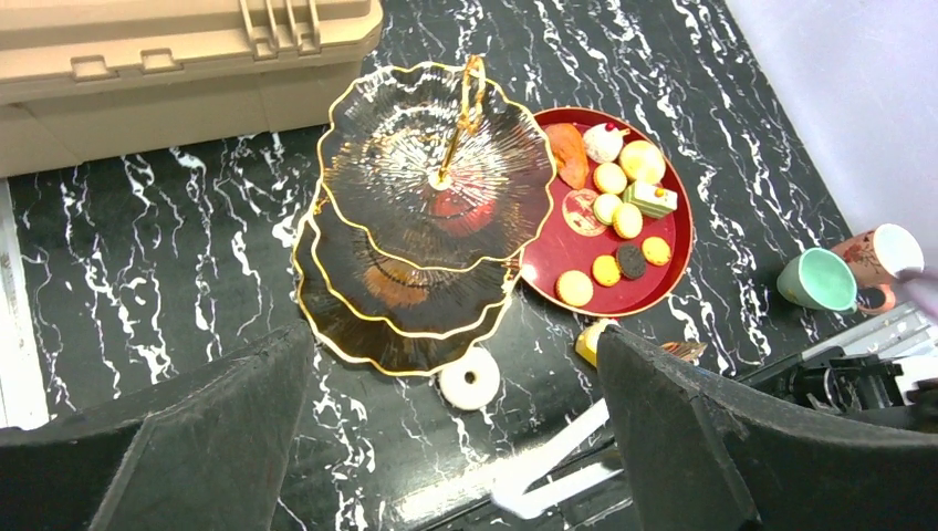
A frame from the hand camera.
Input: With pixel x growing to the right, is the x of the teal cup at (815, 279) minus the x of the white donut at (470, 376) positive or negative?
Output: positive
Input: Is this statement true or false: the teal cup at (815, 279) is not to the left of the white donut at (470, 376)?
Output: true
